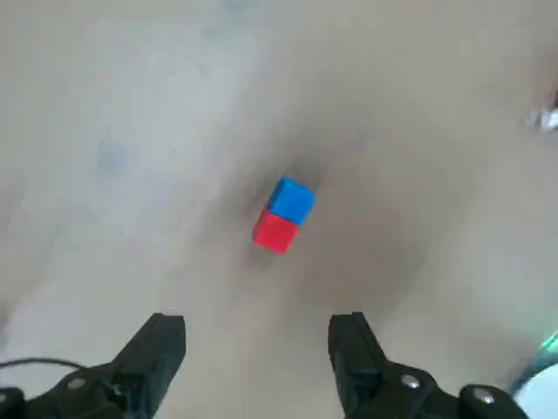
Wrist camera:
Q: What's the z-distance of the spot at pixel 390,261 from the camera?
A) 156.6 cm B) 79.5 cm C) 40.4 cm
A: C
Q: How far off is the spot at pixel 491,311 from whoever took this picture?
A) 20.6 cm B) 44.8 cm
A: B
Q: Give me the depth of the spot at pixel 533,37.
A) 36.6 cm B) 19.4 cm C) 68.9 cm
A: A
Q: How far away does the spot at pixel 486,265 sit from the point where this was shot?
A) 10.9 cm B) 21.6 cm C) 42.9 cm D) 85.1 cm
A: C
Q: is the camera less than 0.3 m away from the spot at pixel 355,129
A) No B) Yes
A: A
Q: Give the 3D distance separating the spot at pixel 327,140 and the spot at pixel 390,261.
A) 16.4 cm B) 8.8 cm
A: A
